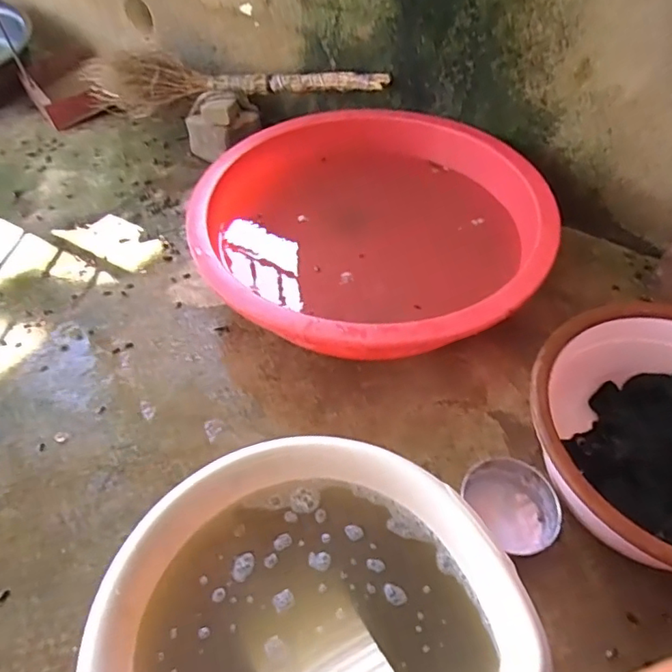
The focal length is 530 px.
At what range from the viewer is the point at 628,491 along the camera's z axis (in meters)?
0.800

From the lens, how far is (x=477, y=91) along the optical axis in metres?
1.118

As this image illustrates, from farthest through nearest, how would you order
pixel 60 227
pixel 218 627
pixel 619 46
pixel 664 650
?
pixel 60 227
pixel 619 46
pixel 664 650
pixel 218 627

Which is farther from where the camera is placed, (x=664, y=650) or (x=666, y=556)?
(x=664, y=650)

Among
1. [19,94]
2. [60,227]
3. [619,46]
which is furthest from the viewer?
[19,94]

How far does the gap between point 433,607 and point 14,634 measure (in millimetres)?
528

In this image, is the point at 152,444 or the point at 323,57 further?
the point at 323,57

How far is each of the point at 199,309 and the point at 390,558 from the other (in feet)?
2.069

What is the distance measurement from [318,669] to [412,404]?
17.83 inches

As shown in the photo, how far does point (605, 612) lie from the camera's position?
0.706 meters

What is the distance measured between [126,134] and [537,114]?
3.479 feet

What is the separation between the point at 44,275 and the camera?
114.3 centimetres

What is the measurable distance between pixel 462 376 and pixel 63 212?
3.291ft

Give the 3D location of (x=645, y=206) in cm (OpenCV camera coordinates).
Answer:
(63.9, -26.7, 110.1)

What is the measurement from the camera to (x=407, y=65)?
1175 mm

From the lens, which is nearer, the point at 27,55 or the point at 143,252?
the point at 143,252

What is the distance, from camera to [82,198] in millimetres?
1302

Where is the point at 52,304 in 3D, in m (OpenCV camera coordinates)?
(-0.574, -0.064, 1.080)

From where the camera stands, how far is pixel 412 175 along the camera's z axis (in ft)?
3.988

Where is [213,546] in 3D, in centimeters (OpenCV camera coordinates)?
(-15.0, 25.6, 65.1)

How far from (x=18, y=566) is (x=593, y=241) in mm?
1201

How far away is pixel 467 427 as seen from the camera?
894 millimetres

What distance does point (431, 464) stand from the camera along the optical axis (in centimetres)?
85.0
